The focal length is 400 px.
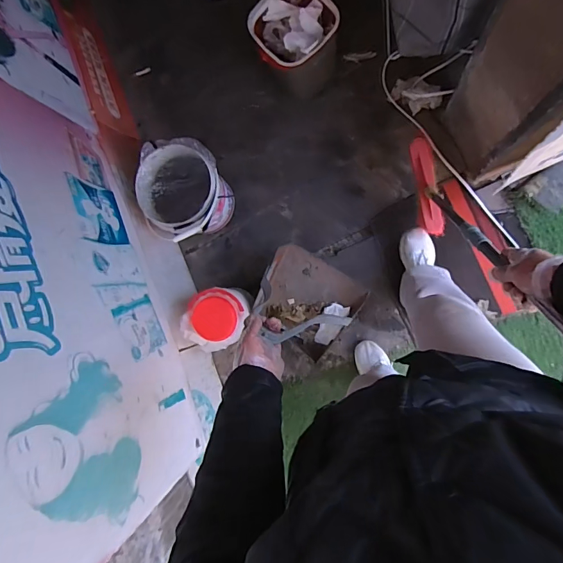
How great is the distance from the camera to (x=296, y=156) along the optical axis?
1.374m

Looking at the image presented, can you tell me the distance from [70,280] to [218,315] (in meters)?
0.412

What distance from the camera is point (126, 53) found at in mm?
1422

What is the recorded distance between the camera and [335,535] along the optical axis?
0.675 feet

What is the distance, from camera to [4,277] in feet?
2.243

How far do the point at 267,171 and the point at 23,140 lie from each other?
0.745 meters

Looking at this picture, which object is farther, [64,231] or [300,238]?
[300,238]

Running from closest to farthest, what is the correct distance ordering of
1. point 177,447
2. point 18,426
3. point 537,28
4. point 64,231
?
point 18,426 → point 537,28 → point 64,231 → point 177,447

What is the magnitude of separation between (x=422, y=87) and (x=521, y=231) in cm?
54.9

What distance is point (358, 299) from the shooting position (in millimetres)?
1179

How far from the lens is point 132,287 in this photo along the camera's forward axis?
3.388 feet

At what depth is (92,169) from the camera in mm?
1071

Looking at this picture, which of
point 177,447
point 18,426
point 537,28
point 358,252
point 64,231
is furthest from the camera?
point 358,252

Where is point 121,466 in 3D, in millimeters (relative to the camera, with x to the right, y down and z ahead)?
(-317, 366, 783)

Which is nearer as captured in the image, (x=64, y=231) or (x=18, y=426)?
(x=18, y=426)

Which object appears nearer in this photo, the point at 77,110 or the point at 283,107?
the point at 77,110

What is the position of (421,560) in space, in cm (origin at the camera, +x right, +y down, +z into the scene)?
(6.3, 12.6, 17.8)

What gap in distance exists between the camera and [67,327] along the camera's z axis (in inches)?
30.73

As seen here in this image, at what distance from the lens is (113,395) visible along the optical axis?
0.839 metres

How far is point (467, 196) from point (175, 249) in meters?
0.977

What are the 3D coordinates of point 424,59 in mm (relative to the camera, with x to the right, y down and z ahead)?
(453, -700, 1249)

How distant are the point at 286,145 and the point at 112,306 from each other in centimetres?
81.3

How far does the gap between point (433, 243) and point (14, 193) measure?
1.110 metres
